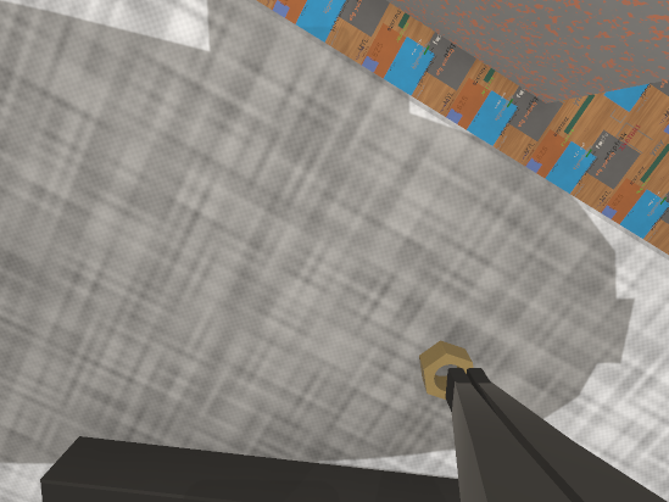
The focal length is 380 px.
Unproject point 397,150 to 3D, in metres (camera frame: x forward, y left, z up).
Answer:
(0.135, -0.023, 0.037)

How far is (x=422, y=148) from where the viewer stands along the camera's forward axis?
13.5cm

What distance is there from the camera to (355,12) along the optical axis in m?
0.846

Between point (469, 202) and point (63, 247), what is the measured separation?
159 mm

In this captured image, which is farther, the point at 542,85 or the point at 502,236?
the point at 542,85

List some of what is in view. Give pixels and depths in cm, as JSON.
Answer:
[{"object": "nut", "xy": [439, 358], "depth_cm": 14.7}]

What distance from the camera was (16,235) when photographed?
0.491 feet

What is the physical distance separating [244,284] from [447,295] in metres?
0.082

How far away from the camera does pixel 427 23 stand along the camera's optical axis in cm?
83.4

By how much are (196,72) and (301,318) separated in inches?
3.94

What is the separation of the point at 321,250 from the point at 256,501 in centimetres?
10.3

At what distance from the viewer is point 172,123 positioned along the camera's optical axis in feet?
0.445

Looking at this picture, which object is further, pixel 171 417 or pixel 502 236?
pixel 171 417

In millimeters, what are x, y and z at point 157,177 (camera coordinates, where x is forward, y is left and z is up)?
(141, 66, 28)

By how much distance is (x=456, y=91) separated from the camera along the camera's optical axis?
887 millimetres

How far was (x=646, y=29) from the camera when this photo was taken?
18.59 inches

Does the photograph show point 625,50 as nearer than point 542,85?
Yes

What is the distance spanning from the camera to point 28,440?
0.582ft
